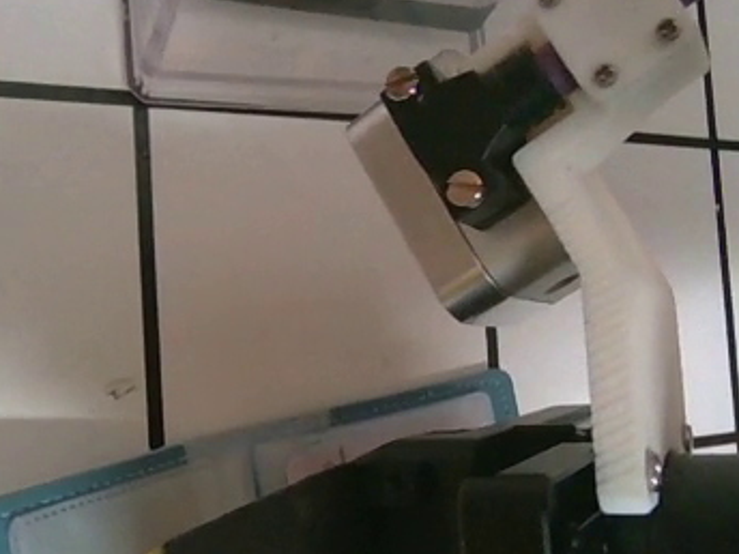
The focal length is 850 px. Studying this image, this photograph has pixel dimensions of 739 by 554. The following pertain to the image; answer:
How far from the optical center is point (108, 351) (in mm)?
194

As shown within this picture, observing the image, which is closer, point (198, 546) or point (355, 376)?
point (198, 546)

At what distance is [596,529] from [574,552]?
11 millimetres

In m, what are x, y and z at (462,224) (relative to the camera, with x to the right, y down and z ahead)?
(0.014, -0.008, 0.132)

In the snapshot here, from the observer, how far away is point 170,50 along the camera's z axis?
0.210m

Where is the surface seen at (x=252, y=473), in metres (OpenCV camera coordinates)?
(-0.029, 0.049, 0.207)

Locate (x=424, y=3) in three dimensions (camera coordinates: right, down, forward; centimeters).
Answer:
(1.4, -7.3, 23.4)

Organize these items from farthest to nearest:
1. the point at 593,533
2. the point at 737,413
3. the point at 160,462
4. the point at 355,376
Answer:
the point at 737,413 → the point at 355,376 → the point at 160,462 → the point at 593,533

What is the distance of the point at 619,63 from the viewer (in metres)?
0.115

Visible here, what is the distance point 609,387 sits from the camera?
115mm

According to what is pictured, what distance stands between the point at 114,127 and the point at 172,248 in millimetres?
32

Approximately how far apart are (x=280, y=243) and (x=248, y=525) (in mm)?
107

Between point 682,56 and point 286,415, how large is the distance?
0.437ft

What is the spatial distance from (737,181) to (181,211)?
201 millimetres

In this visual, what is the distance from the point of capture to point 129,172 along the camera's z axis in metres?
0.202

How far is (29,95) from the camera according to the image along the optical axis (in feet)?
0.630

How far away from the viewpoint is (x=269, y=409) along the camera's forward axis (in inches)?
8.35

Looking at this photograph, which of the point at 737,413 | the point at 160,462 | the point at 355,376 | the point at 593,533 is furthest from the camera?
the point at 737,413

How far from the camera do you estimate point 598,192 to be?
0.409ft

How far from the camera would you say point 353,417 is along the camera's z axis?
222mm

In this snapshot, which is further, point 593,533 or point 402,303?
point 402,303

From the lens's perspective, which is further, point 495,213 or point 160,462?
point 160,462

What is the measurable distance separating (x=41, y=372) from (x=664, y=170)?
20.8cm
